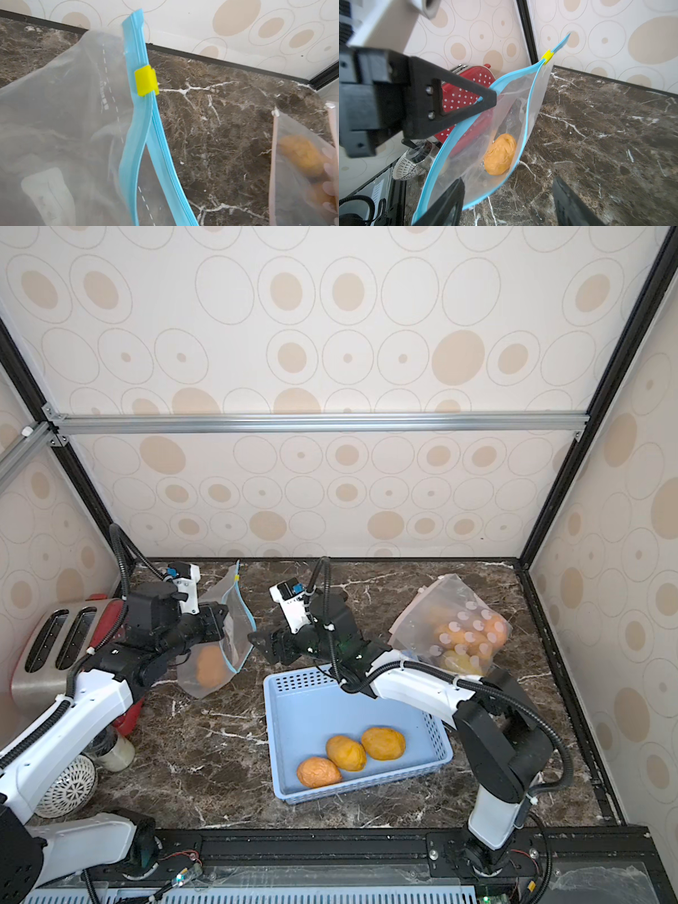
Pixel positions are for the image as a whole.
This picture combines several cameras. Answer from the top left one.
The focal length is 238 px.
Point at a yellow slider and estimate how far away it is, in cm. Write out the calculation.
Position in the image: (147, 81)
Endpoints: (144, 66), (148, 93)
Apparent size = sqrt((148 - 144)^2 + (93 - 66)^2) = 27 px
Physical size ≈ 1.4 cm
Distance from the camera = focal length * physical size / apparent size = 238 * 1.4 / 27 = 12.3 cm
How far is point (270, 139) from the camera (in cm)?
53.1
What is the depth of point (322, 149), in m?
0.481
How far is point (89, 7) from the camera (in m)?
0.465
